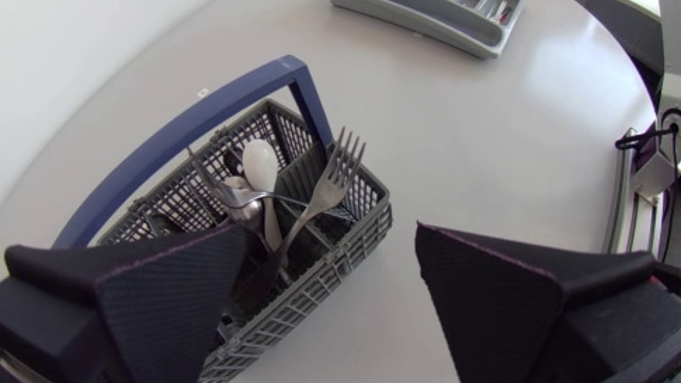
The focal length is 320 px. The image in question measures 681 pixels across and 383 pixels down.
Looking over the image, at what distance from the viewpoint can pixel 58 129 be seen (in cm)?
47.1

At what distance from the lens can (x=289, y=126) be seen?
269 mm

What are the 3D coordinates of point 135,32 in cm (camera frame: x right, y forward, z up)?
(-44.6, 52.0, 32.9)

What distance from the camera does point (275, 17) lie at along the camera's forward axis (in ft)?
1.798

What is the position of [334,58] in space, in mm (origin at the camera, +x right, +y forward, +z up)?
(-8, 471, 210)

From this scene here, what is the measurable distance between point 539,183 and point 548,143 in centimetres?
6.9

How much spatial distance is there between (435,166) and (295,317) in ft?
0.767

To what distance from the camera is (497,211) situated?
33.7cm

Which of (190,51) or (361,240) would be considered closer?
(361,240)

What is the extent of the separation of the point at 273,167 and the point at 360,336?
7.32 inches

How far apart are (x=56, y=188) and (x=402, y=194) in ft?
1.884

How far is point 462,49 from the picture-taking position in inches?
18.04

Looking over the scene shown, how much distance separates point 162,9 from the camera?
53.8 centimetres

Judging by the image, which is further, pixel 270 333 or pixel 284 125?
pixel 284 125

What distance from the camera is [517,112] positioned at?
15.61 inches

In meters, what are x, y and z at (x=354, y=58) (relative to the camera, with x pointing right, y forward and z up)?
(0.023, 0.468, 0.208)

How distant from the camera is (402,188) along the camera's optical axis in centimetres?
36.1

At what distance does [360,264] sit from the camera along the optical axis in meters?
0.316

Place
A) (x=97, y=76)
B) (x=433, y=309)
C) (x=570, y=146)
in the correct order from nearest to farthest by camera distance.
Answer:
1. (x=433, y=309)
2. (x=570, y=146)
3. (x=97, y=76)

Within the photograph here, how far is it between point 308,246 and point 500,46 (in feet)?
1.366

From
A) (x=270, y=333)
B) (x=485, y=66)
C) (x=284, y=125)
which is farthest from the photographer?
(x=485, y=66)

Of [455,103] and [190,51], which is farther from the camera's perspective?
[190,51]

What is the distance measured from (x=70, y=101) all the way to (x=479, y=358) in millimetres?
754
